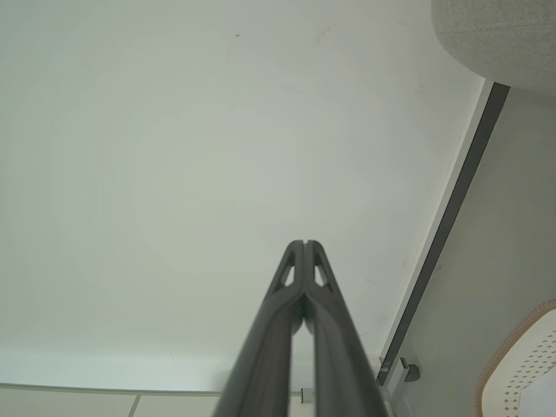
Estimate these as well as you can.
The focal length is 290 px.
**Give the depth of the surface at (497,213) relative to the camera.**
597 mm.

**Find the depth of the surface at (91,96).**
642 mm.

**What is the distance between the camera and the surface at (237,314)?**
938 mm.

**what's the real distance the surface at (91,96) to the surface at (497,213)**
924 mm.

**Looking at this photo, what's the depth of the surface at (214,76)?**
614 mm.

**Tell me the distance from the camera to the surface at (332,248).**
805 mm.

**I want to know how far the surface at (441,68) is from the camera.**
583 mm.

